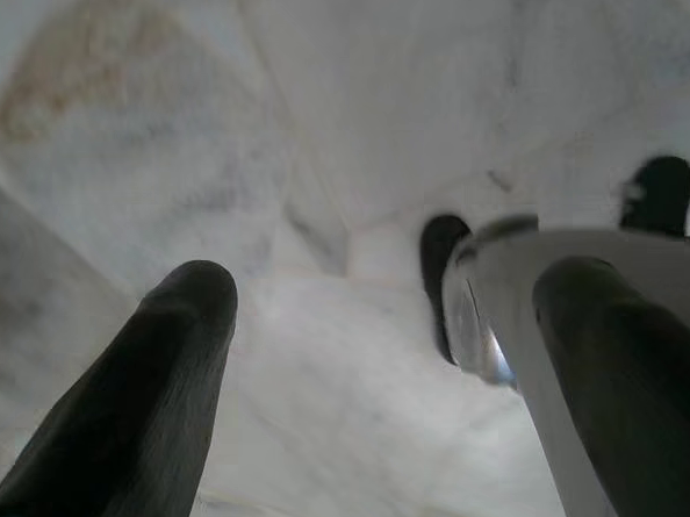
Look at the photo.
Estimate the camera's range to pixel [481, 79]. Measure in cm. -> It's 53.7 centimeters away.
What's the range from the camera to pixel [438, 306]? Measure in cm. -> It's roughly 59.5 centimeters from the lens.
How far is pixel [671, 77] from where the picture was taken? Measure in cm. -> Around 52.2 centimeters.
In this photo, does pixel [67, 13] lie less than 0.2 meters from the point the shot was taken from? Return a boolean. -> false
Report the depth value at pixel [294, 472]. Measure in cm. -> The camera is 65.3 centimeters from pixel [294, 472].
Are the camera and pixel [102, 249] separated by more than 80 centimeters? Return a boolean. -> false
